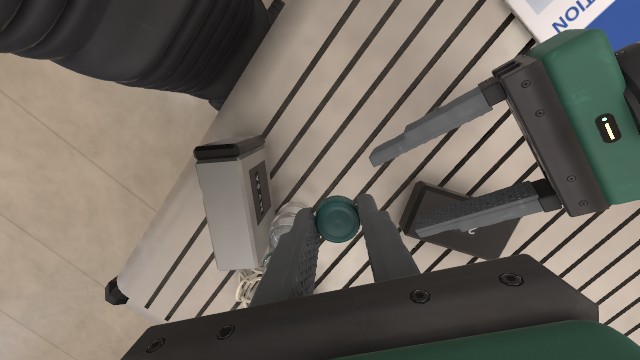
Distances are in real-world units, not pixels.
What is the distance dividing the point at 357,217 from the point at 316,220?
0.027 metres

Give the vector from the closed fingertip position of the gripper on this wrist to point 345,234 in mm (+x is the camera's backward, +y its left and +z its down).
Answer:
(9, -5, 11)

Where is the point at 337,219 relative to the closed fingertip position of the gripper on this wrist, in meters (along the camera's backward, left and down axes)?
(0.012, 0.001, 0.000)

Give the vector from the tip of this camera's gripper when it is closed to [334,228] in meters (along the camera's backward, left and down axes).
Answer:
(0.010, 0.003, 0.007)

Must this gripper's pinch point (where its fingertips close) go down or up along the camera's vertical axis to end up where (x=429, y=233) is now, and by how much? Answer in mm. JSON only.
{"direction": "down", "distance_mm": 24}

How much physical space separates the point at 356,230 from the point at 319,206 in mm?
30

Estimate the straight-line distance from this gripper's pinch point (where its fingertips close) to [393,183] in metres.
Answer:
0.180

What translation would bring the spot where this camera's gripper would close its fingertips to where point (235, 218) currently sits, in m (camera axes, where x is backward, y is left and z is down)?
(-0.072, 0.096, 0.012)

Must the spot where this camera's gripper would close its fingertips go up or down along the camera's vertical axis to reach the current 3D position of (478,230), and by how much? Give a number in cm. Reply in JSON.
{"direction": "down", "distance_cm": 3.6}

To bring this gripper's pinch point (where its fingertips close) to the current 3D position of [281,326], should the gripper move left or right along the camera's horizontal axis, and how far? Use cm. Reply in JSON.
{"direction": "left", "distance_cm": 2.2}

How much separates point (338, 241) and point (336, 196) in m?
0.031

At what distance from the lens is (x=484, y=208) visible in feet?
0.699

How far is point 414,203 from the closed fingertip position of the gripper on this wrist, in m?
0.171

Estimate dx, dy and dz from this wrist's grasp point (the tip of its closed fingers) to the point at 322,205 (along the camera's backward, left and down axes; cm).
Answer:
(1.1, 1.1, -0.9)

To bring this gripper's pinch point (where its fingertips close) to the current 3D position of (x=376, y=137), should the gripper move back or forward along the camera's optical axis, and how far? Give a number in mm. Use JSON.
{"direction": "forward", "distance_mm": 143}

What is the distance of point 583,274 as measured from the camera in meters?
0.361

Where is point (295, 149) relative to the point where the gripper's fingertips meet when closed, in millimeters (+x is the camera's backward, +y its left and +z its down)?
(-152, 44, -66)

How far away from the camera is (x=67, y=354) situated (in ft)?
5.247

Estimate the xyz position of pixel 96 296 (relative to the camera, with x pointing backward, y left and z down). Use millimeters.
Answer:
(-1475, 1279, 667)

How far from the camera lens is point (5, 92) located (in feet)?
3.944
